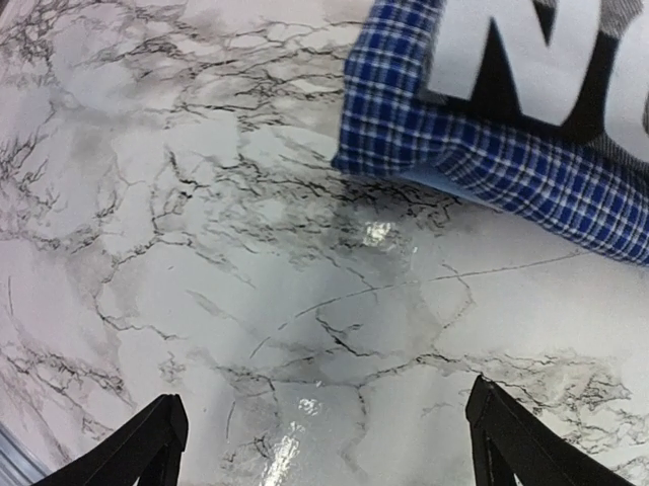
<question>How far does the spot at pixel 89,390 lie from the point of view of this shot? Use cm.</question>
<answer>16.7</answer>
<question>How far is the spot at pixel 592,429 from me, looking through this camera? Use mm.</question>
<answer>128</answer>
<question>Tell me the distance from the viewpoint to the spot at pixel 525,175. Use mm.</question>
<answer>80</answer>
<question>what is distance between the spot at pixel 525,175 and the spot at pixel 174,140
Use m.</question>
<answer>0.161</answer>
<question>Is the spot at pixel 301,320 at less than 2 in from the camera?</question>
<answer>no</answer>
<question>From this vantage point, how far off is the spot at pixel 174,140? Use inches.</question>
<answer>6.6</answer>
